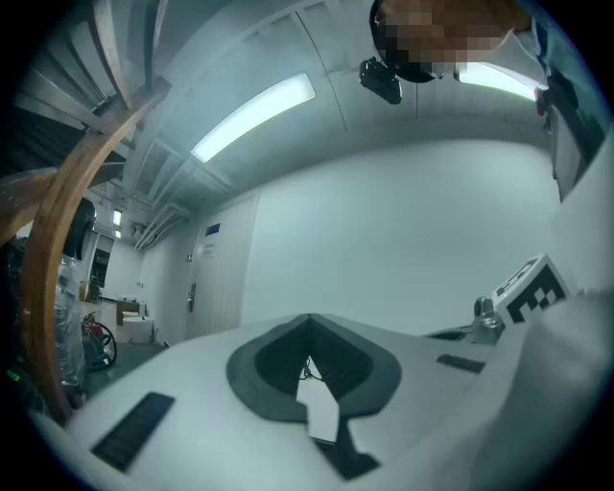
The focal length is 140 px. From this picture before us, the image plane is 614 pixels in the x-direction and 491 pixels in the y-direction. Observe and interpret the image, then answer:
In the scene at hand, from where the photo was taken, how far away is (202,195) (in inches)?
66.32

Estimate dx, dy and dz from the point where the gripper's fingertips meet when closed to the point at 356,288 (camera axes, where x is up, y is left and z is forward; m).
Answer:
(-0.177, -0.244, 0.585)

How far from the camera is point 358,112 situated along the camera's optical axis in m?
0.934

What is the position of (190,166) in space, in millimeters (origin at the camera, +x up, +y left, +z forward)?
(781, 1183, 1132)

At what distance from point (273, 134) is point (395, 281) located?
1505 millimetres

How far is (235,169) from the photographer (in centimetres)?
148.9

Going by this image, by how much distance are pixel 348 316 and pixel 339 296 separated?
0.113 m

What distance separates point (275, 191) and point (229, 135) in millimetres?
578

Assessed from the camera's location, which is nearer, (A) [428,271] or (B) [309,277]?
(A) [428,271]

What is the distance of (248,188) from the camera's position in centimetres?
136.9

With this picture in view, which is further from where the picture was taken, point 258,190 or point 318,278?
point 258,190

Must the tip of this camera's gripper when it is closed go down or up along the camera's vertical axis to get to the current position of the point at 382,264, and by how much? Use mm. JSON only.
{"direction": "down", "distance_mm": 54}

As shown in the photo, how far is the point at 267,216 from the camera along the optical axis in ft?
3.667

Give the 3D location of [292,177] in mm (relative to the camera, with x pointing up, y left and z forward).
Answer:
(548, 123, 1150)

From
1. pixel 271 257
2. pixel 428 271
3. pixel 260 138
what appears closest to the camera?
pixel 428 271

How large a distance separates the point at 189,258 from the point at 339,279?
5.831 feet

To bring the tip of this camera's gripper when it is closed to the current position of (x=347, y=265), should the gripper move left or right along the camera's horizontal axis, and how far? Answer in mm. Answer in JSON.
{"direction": "right", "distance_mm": 211}

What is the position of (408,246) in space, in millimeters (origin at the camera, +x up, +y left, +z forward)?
(-20, -515, 646)

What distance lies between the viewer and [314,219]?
92.7 cm

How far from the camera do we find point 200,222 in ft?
5.260

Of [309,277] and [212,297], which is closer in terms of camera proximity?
[309,277]

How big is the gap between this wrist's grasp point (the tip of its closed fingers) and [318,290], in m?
0.695

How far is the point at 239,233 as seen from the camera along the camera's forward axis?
1200 mm

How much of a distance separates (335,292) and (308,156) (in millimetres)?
1117

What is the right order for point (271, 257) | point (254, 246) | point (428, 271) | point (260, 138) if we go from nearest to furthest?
point (428, 271)
point (271, 257)
point (254, 246)
point (260, 138)

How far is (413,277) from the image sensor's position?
23.30 inches

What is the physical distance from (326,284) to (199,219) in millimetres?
1886
